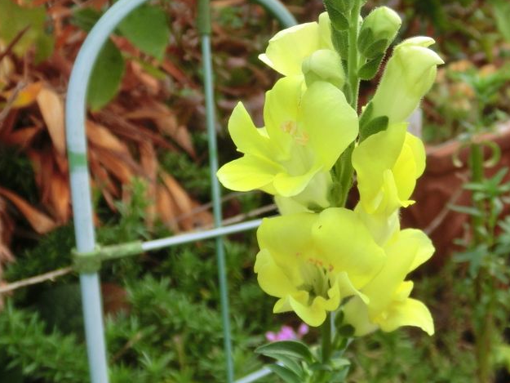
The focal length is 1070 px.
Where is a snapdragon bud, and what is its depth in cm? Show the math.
Position in the image: (405, 78)
Edge pixels: (386, 116), (427, 37)
Apparent size = sqrt((427 - 386)**2 + (116 - 37)**2) = 89 px
Actual size ~ 3.0 cm
Depth = focal length * actual size / apparent size = 1070 * 3.0 / 89 = 36.1 cm
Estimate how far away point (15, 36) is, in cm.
60.6
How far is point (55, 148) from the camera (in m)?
0.612
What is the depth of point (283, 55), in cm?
36.1
